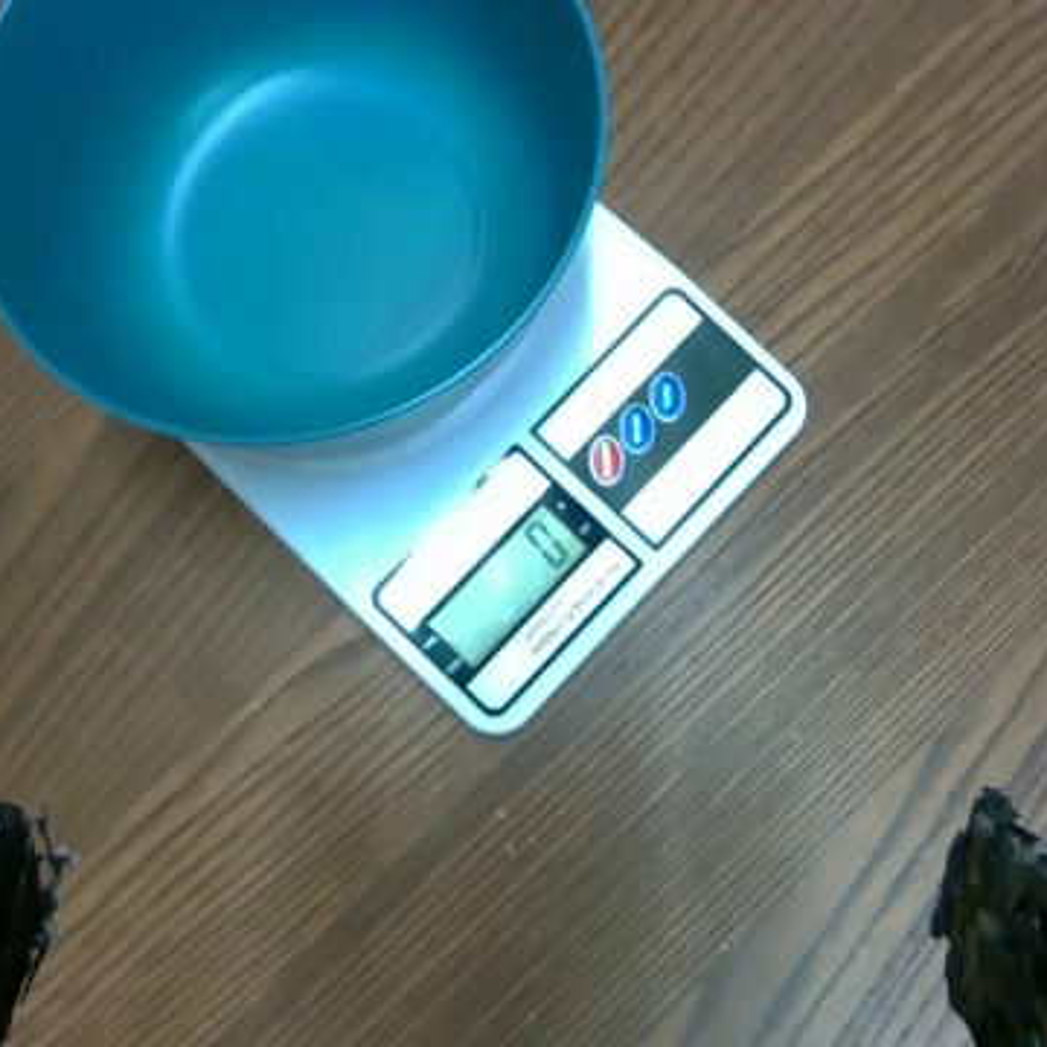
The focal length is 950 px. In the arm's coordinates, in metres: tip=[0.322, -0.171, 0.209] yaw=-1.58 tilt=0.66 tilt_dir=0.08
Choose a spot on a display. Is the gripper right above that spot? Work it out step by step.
Display: pixel (542, 551)
Spot straight below the gripper: (547, 762)
Offset right in the picture ≈ -0.002 m
Offset up in the picture ≈ 0.065 m
Picture right, in the arm's axes = (cos(yaw), sin(yaw)) = (cos(-1.58), sin(-1.58)) = (-0.009, -1.000)
Picture up, in the arm's axes = (-sin(yaw), cos(yaw)) = (1.000, -0.009)
Move = offset right × picture right + offset up × picture up = -0.002 × (-0.009, -1.000) + 0.065 × (1.000, -0.009) = (0.065, 0.001) m
Goal = tip + move = (0.322, -0.171) + (0.065, 0.001) = (0.387, -0.170) m
Distance to move = √(0.065² + 0.001²) = 0.065 m
Lined up (within 0.02 m)? 0.065 ≥ 0.02, so no
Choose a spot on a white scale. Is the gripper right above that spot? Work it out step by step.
White scale: pixel (490, 519)
Spot straight below the gripper: (547, 762)
Offset right in the picture ≈ -0.018 m
Offset up in the picture ≈ 0.075 m
Picture right, in the arm's axes = (cos(yaw), sin(yaw)) = (cos(-1.58), sin(-1.58)) = (-0.009, -1.000)
Picture up, in the arm's axes = (-sin(yaw), cos(yaw)) = (1.000, -0.009)
Move = offset right × picture right + offset up × picture up = -0.018 × (-0.009, -1.000) + 0.075 × (1.000, -0.009) = (0.075, 0.017) m
Goal = tip + move = (0.322, -0.171) + (0.075, 0.017) = (0.397, -0.154) m
Distance to move = √(0.075² + 0.017²) = 0.077 m
Lined up (within 0.02 m)? 0.077 ≥ 0.02, so no
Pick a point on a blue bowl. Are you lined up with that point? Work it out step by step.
Blue bowl: pixel (277, 178)
Spot straight below the gripper: (547, 762)
Offset right in the picture ≈ -0.085 m
Offset up in the picture ≈ 0.180 m
Picture right, in the arm's axes = (cos(yaw), sin(yaw)) = (cos(-1.58), sin(-1.58)) = (-0.009, -1.000)
Picture up, in the arm's axes = (-sin(yaw), cos(yaw)) = (1.000, -0.009)
Move = offset right × picture right + offset up × picture up = -0.085 × (-0.009, -1.000) + 0.180 × (1.000, -0.009) = (0.181, 0.083) m
Goal = tip + move = (0.322, -0.171) + (0.181, 0.083) = (0.503, -0.088) m
Distance to move = √(0.181² + 0.083²) = 0.199 m
Lined up (within 0.02 m)? 0.199 ≥ 0.02, so no
